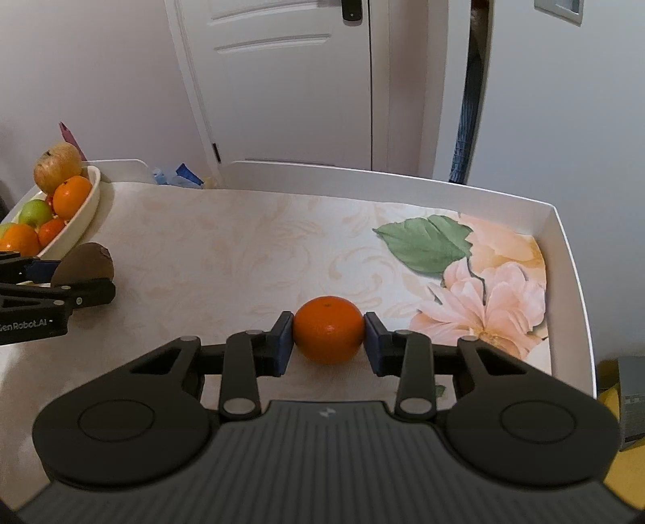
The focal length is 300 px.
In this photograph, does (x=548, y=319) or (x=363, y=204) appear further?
(x=363, y=204)

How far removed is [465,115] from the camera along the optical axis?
226 millimetres

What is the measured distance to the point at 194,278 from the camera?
20.3cm

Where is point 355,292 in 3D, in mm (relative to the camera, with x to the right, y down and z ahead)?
(18, 27, 187)

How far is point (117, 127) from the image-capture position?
83.6 cm

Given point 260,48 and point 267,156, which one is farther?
point 267,156

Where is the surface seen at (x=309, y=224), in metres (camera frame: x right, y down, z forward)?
(-0.012, -0.019, 0.227)

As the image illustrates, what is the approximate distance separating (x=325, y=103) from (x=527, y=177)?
0.95 metres

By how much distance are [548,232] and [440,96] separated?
0.506ft

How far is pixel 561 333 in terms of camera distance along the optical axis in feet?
0.44

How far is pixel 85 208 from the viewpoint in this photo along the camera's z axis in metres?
0.24

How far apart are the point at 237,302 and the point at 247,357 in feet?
0.37

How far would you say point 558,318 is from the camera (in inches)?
5.52

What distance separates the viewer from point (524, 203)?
0.18 metres

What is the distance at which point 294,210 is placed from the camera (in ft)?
0.78

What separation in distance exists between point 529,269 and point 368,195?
0.13 meters

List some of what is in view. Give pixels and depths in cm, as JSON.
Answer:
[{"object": "orange", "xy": [329, 329], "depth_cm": 12.2}, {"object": "pink flower", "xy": [492, 298], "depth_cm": 17.2}, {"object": "kiwi", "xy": [83, 264], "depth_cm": 17.1}]

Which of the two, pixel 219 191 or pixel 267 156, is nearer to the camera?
pixel 219 191
